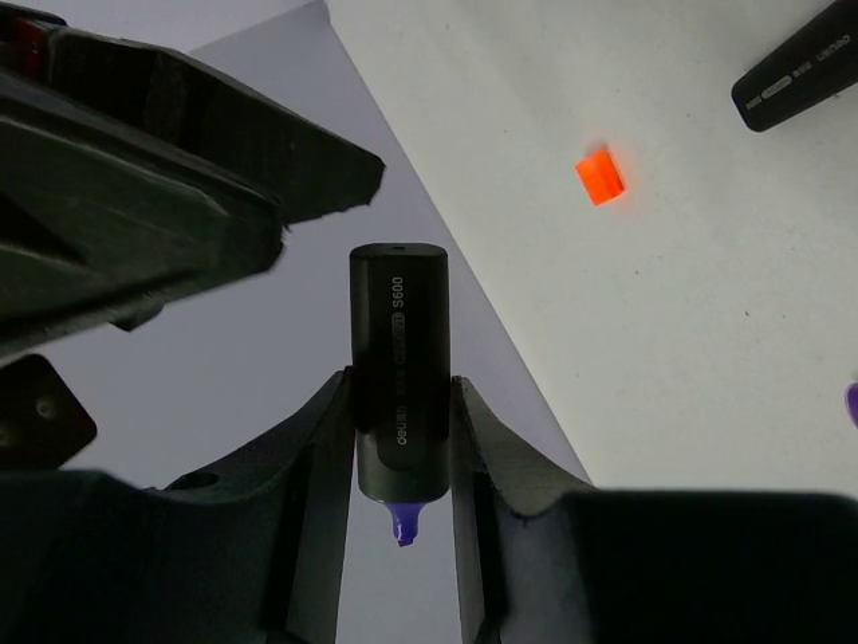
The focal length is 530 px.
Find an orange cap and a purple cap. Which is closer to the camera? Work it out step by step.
Orange cap: pixel (597, 171), depth ≈ 33.0 cm
Purple cap: pixel (404, 513), depth ≈ 14.3 cm
Comparison: 14.3 < 33.0
Closer to the camera: purple cap
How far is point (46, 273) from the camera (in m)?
0.089
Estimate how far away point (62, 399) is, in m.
0.201
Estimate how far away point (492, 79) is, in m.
0.414
